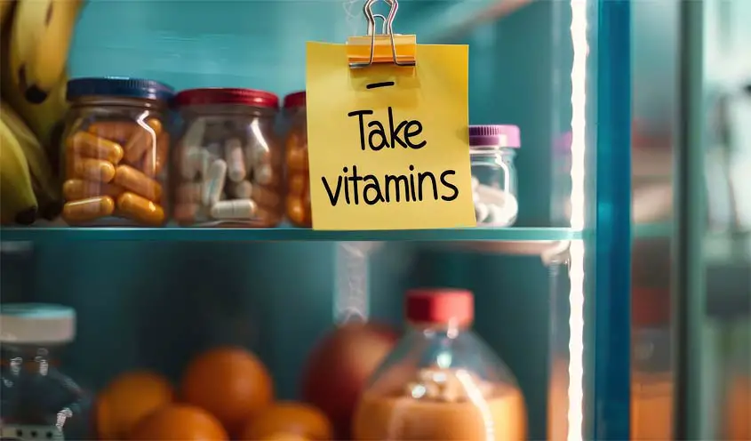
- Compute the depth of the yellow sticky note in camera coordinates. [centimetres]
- 49.3 centimetres
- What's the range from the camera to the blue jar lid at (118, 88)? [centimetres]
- 50.5 centimetres
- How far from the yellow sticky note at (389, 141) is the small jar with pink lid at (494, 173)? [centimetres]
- 6.8 centimetres
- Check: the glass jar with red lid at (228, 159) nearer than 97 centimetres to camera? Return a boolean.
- true
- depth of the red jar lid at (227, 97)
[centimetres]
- 51.4 centimetres
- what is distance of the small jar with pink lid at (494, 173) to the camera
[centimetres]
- 53.0 centimetres
